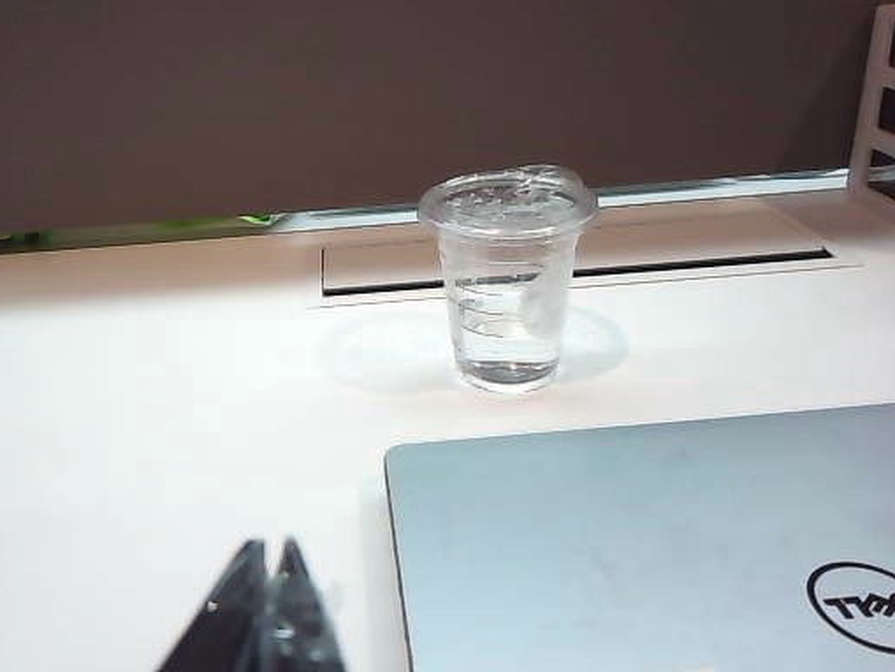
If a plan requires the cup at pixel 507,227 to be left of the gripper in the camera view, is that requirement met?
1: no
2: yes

1

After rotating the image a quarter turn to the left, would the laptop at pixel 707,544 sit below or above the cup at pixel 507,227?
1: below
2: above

2

